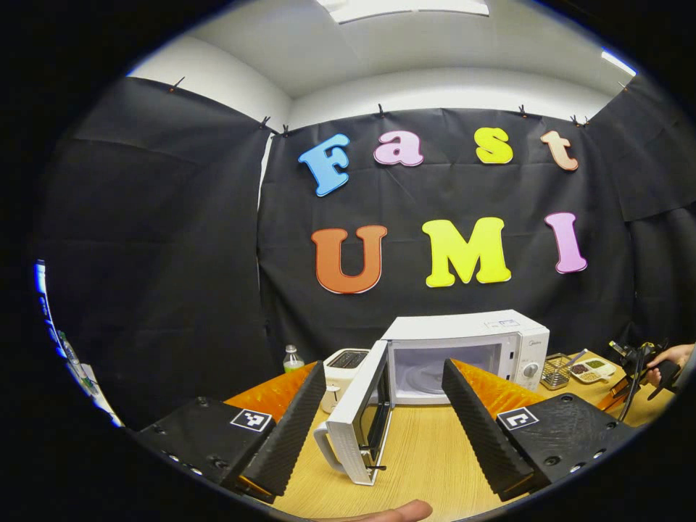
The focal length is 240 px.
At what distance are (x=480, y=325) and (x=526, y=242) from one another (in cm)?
48.2

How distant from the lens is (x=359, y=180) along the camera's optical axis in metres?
0.932

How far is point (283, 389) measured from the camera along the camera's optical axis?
4.19 inches

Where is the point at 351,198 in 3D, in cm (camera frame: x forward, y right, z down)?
(93.0, 0.7, -29.4)

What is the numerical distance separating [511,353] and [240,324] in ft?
2.958

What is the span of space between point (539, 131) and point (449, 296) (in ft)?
3.462

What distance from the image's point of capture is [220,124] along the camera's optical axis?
769 mm

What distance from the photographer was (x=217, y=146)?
0.779m

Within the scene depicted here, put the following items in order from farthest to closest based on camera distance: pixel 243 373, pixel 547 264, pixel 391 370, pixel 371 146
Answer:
pixel 371 146
pixel 243 373
pixel 547 264
pixel 391 370

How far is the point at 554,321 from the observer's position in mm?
595

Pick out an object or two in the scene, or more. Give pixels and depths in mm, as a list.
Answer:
- toaster (345, 362): 535 mm
- small bottle (289, 358): 548 mm
- white microwave (468, 341): 409 mm

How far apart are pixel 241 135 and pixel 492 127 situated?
1.204 metres

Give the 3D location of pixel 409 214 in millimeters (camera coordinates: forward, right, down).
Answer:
(864, 237, -209)

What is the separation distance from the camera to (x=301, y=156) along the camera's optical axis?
1.009 m

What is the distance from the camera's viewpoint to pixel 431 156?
867mm

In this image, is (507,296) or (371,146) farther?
(371,146)

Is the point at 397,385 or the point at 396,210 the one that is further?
the point at 396,210

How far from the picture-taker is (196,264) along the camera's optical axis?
2.342 ft
